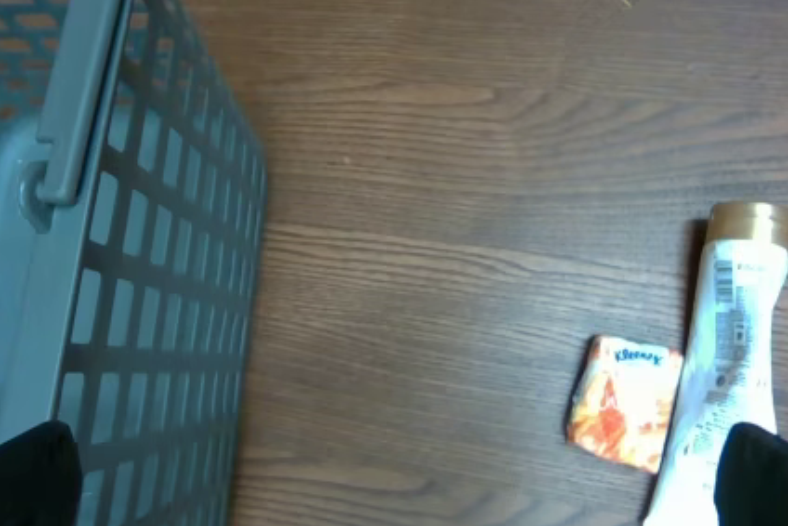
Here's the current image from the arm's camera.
Operator: Distance from the jaw tips to the tube along the approach axis, in millimeters?
Robot: 206 mm.
Operator: find the forward offset of the gold cap from the fingertips along the gripper's axis
(Unit: millimeters)
Robot: 257 mm.
Operator: For alignment with the tube, is a left correction of the hand required? Reply YES or NO.
Robot: NO.
